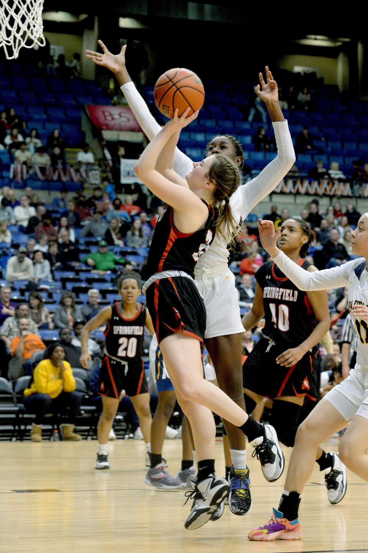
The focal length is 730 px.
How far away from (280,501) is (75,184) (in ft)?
49.5

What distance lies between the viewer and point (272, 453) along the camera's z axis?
3.83 metres

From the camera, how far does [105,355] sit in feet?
24.6

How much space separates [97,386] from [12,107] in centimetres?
1158

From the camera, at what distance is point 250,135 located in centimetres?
2178

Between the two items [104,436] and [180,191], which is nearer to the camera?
[180,191]

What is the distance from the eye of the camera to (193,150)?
1983cm

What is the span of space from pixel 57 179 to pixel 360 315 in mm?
15112

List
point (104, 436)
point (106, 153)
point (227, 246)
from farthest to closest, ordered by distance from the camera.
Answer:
point (106, 153)
point (104, 436)
point (227, 246)

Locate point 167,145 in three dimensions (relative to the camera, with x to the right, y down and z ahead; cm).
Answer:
(-9, -69, 386)

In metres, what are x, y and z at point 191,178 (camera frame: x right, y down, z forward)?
(0.04, -0.53, 3.95)

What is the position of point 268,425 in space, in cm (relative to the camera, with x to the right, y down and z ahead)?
(46, 81, 394)

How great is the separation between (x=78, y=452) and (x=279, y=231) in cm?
523

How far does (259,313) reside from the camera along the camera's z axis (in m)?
5.32

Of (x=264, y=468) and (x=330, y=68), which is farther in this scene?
(x=330, y=68)

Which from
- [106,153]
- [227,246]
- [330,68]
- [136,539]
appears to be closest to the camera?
[136,539]

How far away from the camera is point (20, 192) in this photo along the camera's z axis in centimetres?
1748

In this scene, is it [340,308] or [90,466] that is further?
[340,308]

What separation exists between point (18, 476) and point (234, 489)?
2960 mm

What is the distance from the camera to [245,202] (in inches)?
177

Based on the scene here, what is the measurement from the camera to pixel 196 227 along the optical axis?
3.74 m

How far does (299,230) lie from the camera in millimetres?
5203

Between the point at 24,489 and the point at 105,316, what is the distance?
2196mm
